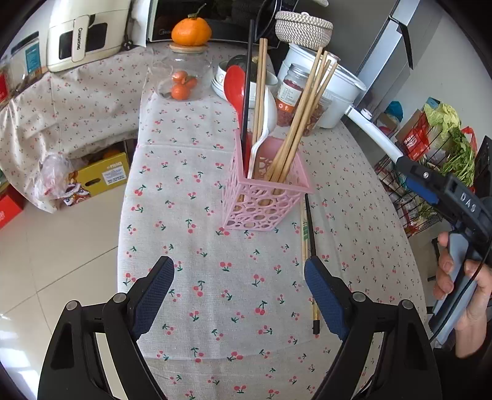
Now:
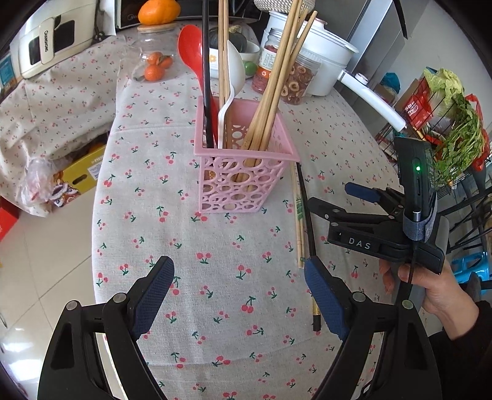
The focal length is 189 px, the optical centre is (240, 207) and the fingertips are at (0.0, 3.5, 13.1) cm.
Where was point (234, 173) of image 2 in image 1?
[262, 199]
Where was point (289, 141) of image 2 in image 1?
[306, 175]
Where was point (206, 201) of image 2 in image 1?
[232, 218]
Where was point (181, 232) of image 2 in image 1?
[207, 243]
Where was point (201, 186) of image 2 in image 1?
[232, 206]
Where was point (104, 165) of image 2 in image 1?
[134, 175]
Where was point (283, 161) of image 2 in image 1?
[301, 192]
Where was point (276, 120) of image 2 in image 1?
[296, 157]
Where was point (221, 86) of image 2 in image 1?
[255, 124]
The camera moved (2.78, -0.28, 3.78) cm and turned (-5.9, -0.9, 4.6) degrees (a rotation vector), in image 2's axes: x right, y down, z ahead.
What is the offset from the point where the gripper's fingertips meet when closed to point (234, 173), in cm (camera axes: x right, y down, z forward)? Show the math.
In image 1: (262, 199)
Lens distortion: small
With the camera's turn undone = (262, 199) rotated by (5.9, 0.9, -4.6) degrees = (264, 177)
Disparity in x = 264 - 234 = 30 px
Pixels from centre = 264 - 240 = 24 px
Depth = (focal length * move right - pixels from centre * move ahead) / disparity = (189 * 2.78 - 24 * 3.78) / 30 = (525.42 - 90.72) / 30 = 434.7 / 30 = 14.5 cm
Right of the camera = (x - centre x) * depth / focal length = (234 - 240) * 14.5 / 189 = -0.5 cm
Down from the camera = (y - centre y) * depth / focal length = (173 - 207) * 14.5 / 189 = -2.6 cm
From the fingertips = (right, down, depth) - fingertips = (-0.5, -2.6, 14.5) - (0.0, 3.5, 13.1) = (-0.5, -6.1, 1.4) cm
Is that point where the fingertips would close? no
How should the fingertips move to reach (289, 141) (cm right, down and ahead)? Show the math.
In image 1: (306, 175)
Lens distortion: too large to triangulate
Depth ~ 14.0 cm
Right of the camera ~ 3.9 cm
Down from the camera ~ -5.3 cm
From the fingertips = (right, down, depth) - fingertips = (3.9, -5.3, 14.0) - (0.0, 3.5, 13.1) = (3.9, -8.8, 0.9) cm
Is that point where the fingertips would close? no
